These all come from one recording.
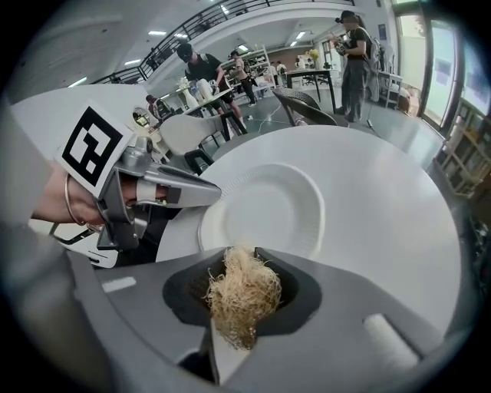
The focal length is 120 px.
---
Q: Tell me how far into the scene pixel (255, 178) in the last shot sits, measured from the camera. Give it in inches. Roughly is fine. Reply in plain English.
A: About 7 inches.
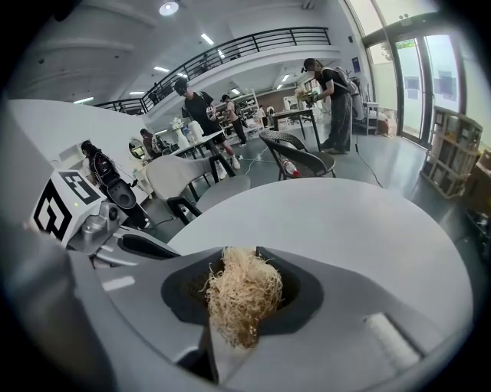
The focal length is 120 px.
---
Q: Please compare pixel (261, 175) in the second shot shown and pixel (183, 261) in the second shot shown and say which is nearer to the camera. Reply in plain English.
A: The nearer one is pixel (183, 261) in the second shot shown.
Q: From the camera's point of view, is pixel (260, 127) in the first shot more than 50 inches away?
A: Yep.
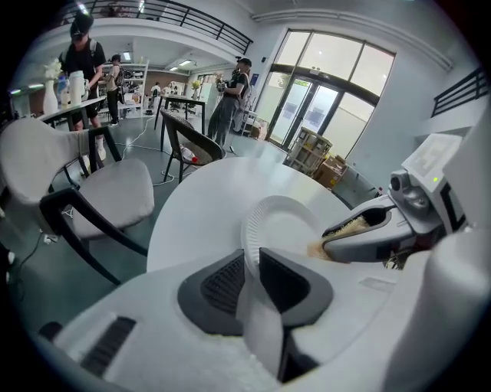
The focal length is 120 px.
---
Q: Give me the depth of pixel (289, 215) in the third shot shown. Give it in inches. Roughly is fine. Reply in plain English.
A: Roughly 7 inches.
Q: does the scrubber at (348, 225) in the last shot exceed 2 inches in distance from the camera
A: Yep.
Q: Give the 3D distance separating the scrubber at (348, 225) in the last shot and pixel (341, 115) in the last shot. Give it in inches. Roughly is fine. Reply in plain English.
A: My estimate is 153 inches.
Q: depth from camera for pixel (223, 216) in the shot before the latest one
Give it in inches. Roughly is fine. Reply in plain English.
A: Estimated at 8 inches.
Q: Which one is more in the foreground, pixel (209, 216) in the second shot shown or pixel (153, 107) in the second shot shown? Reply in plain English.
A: Pixel (209, 216) in the second shot shown, I think.
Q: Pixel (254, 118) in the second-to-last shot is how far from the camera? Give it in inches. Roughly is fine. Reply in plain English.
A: I'd say 151 inches.
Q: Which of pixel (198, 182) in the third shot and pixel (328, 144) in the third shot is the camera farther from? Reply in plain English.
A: Pixel (328, 144) in the third shot, I'd say.
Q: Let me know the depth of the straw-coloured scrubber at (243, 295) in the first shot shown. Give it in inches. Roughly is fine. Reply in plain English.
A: 3 inches.
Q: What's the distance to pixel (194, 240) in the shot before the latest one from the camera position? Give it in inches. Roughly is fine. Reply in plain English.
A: Roughly 7 inches from the viewpoint.
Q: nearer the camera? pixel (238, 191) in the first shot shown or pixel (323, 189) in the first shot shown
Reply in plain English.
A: Pixel (323, 189) in the first shot shown, I think.
